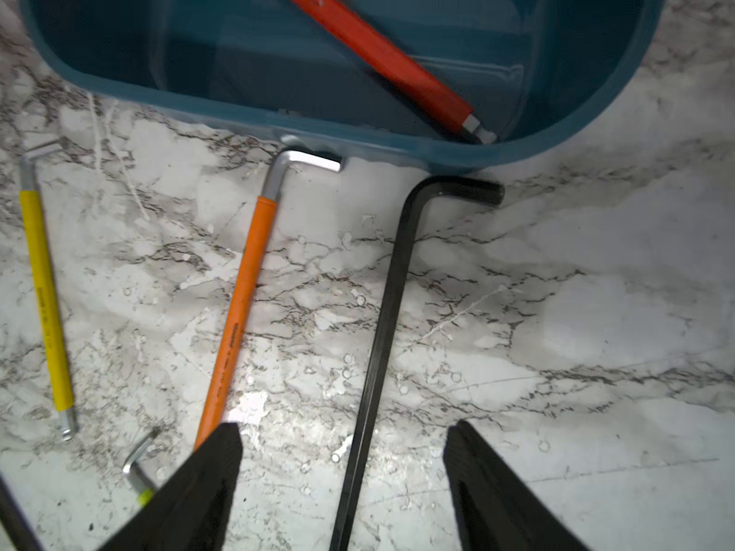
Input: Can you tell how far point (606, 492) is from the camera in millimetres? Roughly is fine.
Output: 167
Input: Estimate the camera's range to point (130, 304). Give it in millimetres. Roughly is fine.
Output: 190
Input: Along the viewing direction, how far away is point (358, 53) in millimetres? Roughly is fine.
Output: 165
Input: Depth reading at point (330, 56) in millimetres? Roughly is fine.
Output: 173
